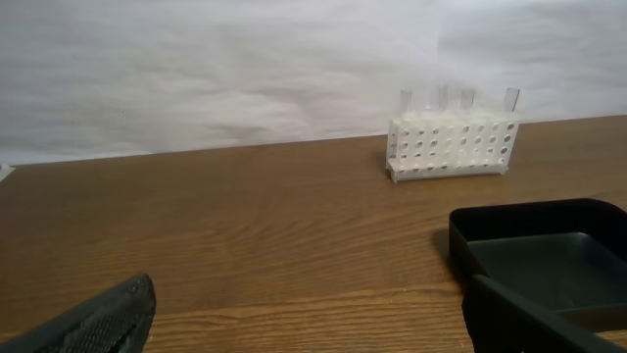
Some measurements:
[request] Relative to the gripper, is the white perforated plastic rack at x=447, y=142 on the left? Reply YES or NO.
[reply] NO
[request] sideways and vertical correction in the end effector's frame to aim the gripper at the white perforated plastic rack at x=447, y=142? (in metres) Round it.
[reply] 0.18 right, 0.08 down
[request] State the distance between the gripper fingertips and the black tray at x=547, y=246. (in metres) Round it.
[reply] 0.37
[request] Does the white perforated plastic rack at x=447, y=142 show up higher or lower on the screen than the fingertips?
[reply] higher
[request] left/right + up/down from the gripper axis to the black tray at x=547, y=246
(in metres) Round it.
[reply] 0.25 right, 0.15 down
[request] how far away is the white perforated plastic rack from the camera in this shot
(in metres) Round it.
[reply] 0.45
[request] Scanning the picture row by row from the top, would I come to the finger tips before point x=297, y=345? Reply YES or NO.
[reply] YES
